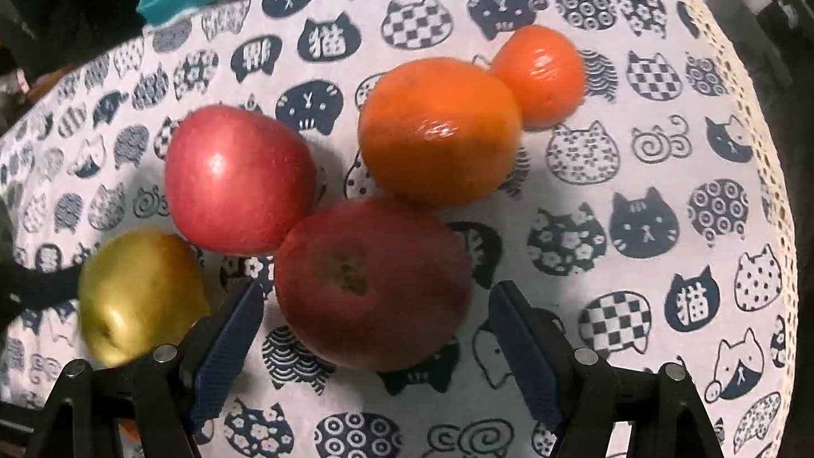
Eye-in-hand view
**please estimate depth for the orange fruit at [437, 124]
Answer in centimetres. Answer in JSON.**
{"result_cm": 11.6}

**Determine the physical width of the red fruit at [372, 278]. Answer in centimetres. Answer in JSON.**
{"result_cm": 6.8}

